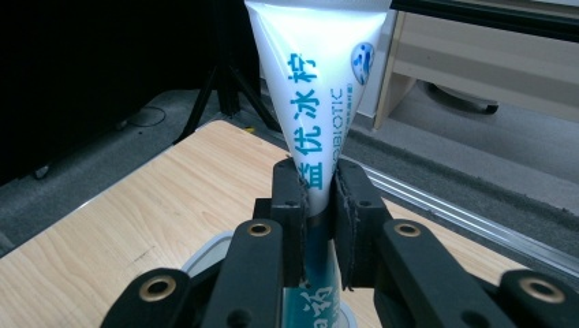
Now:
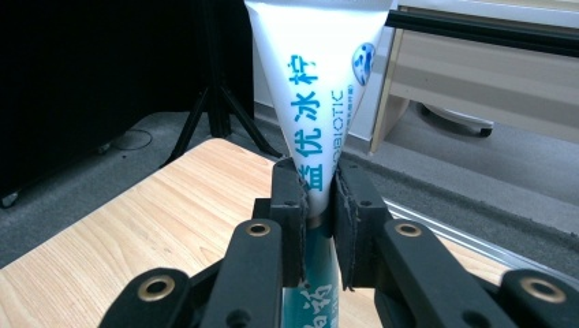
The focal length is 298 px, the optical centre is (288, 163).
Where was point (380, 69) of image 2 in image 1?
[383, 46]
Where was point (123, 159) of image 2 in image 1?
[139, 135]
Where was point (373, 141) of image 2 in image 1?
[376, 118]
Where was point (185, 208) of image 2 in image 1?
[191, 180]
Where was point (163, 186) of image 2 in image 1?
[173, 162]
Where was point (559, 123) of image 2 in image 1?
[557, 102]
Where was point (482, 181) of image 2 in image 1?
[482, 157]
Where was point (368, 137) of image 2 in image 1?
[371, 114]
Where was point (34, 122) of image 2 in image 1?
[59, 101]
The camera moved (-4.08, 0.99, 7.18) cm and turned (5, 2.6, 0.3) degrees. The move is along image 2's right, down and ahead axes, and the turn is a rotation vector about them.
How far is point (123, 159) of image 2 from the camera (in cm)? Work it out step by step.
In image 1: (139, 135)
Lens distortion: small
Corrected for the turn = (139, 135) rotated by (-5, -2.6, -0.3) degrees = (122, 162)
Shift in y = 162 − 159 = 3 px, too small to triangulate
Estimated depth ≈ 144.0 cm
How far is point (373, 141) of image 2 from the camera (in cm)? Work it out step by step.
In image 1: (376, 118)
Lens distortion: small
Corrected for the turn = (376, 118) rotated by (-5, -2.6, -0.3) degrees = (361, 144)
Shift in x = 361 − 373 = -12 px
Pixels from centre = 361 − 288 = 73 px
Depth = (focal length × move right − pixels from centre × move ahead) ÷ shift = (298 × (-4.08) − 73 × 7.18) ÷ (-12) = (-1215.84 − 524.14) ÷ (-12) = -1739.98 ÷ (-12) = 145.0 cm
